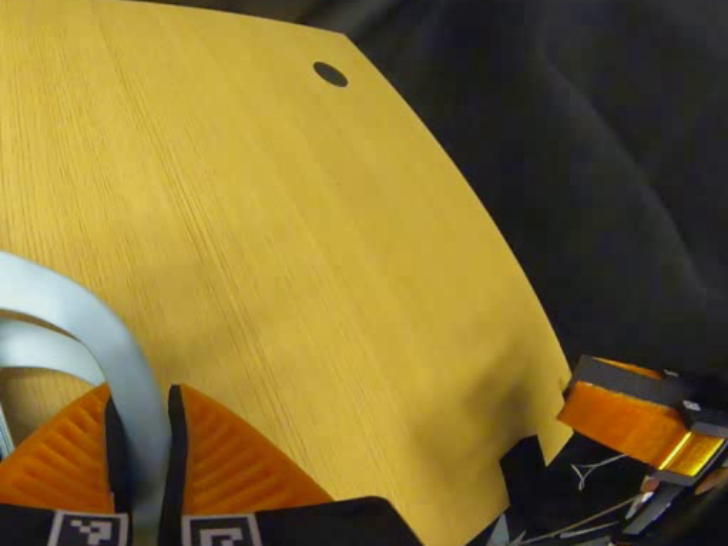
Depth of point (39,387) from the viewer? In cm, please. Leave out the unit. 17.8
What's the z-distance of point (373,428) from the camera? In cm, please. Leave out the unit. 30.0
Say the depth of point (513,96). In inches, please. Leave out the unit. 30.9
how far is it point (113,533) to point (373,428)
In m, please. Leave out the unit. 0.249
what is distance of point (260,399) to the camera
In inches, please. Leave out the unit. 10.1
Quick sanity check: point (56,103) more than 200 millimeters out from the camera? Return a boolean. true
